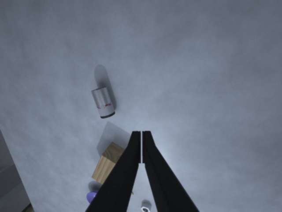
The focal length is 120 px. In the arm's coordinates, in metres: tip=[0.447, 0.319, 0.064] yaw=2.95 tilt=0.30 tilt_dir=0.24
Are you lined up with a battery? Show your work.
Battery: pixel (103, 102)
Spot straight below the gripper: (160, 98)
Error right in the image ≈ -0.111 m
Error up in the image ≈ -0.007 m
Image right, in the arm's axes = (cos(yaw), sin(yaw)) = (cos(2.95), sin(2.95)) = (-0.982, 0.190)
Image up, in the arm's axes = (-sin(yaw), cos(yaw)) = (-0.190, -0.982)
Move = error right · image right + error up · image up = -0.111 · (-0.982, 0.190) + (-0.007) · (-0.190, -0.982) = (0.110, -0.014) m
New position = tip + move = (0.447, 0.319) + (0.110, -0.014) = (0.557, 0.305) m
Length of the move = √(0.110² + (-0.014)²) = 0.111 m
Lined up (within 0.02 m)? 0.111 ≥ 0.02, so no
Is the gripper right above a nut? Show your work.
Nut: pixel (145, 207)
Spot straight below the gripper: (160, 98)
Error right in the image ≈ -0.023 m
Error up in the image ≈ -0.327 m
Image right, in the arm's axes = (cos(yaw), sin(yaw)) = (cos(2.95), sin(2.95)) = (-0.982, 0.190)
Image up, in the arm's axes = (-sin(yaw), cos(yaw)) = (-0.190, -0.982)
Move = error right · image right + error up · image up = -0.023 · (-0.982, 0.190) + (-0.327) · (-0.190, -0.982) = (0.085, 0.317) m
New position = tip + move = (0.447, 0.319) + (0.085, 0.317) = (0.532, 0.636) m
Length of the move = √(0.085² + 0.317²) = 0.328 m
Lined up (within 0.02 m)? 0.328 ≥ 0.02, so no
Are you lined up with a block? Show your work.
Block: pixel (107, 162)
Spot straight below the gripper: (160, 98)
Error right in the image ≈ -0.106 m
Error up in the image ≈ -0.144 m
Image right, in the arm's axes = (cos(yaw), sin(yaw)) = (cos(2.95), sin(2.95)) = (-0.982, 0.190)
Image up, in the arm's axes = (-sin(yaw), cos(yaw)) = (-0.190, -0.982)
Move = error right · image right + error up · image up = -0.106 · (-0.982, 0.190) + (-0.144) · (-0.190, -0.982) = (0.131, 0.121) m
New position = tip + move = (0.447, 0.319) + (0.131, 0.121) = (0.578, 0.440) m
Length of the move = √(0.131² + 0.121²) = 0.178 m
Lined up (within 0.02 m)? 0.178 ≥ 0.02, so no
